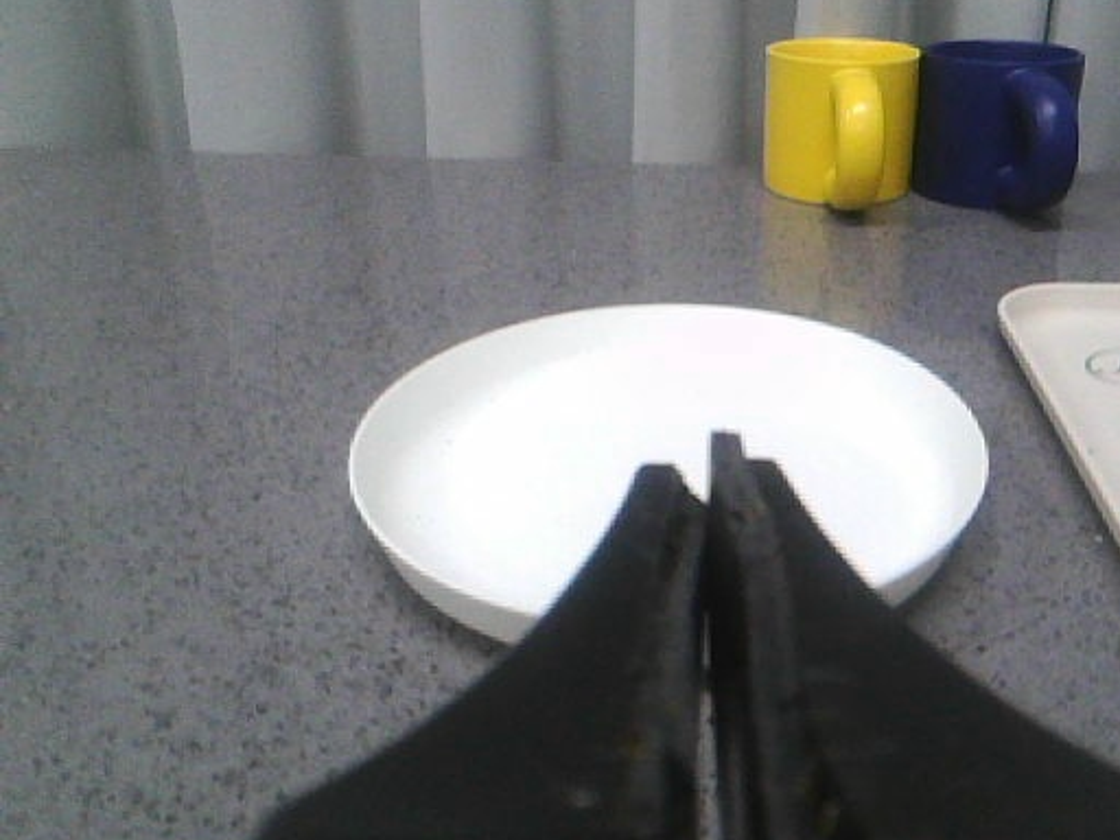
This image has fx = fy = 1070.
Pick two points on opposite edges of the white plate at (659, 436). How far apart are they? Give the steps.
Actual size ~ 18.0 cm
Opposite edges: (350, 495), (981, 431)
Size in the image = sqrt((981 - 350)**2 + (495 - 431)**2) = 634 px
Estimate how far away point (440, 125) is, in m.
0.691
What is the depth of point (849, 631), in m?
0.082
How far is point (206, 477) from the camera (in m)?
0.330
